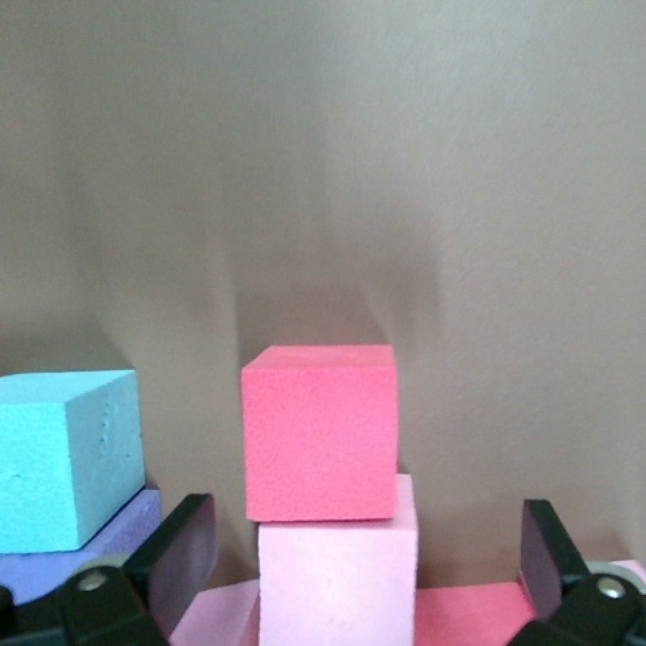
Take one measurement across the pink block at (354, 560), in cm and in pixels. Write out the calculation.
True span ≈ 5.8 cm
Edges: (259, 560), (416, 560)
Span in pixels = 416 − 259 = 157 px
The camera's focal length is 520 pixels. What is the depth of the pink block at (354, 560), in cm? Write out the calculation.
Depth = focal length × true span / span in pixels = 520 × 5.8 / 157 = 19.2 cm
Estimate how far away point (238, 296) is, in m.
0.25
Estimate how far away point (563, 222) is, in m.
0.25
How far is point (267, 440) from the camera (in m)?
0.18
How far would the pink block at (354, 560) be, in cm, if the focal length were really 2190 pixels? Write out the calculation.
Depth = focal length × true span / span in pixels = 2190 × 5.8 / 157 = 80.9 cm
